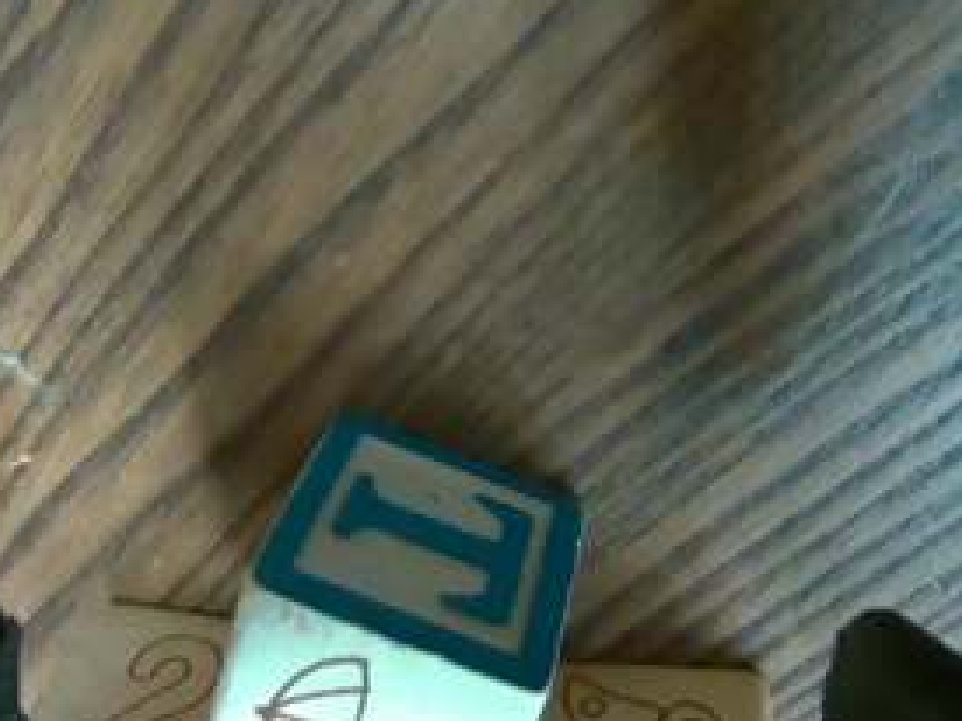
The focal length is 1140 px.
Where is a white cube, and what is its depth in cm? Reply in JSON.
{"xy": [386, 673], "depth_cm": 10.4}
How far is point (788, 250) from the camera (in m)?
0.11
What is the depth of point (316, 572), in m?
0.11
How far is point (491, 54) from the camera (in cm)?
10.9
